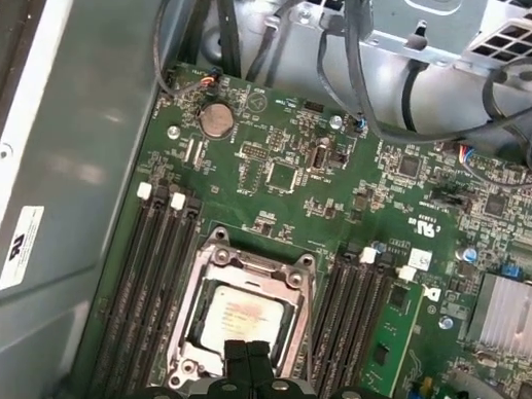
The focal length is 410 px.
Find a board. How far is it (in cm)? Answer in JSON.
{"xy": [308, 187], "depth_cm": 25.2}
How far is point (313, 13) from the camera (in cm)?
26.5
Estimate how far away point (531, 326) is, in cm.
23.9
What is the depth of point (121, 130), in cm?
21.5
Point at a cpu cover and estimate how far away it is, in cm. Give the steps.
Position in the image: (251, 268)
Edges: (182, 303), (301, 338)
Span in pixels = sqrt((301 - 182)**2 + (338 - 303)**2) = 124 px
Physical span ~ 7.6 cm
Distance from the camera = focal length * physical span / span in pixels = 410 * 7.6 / 124 = 25.1 cm
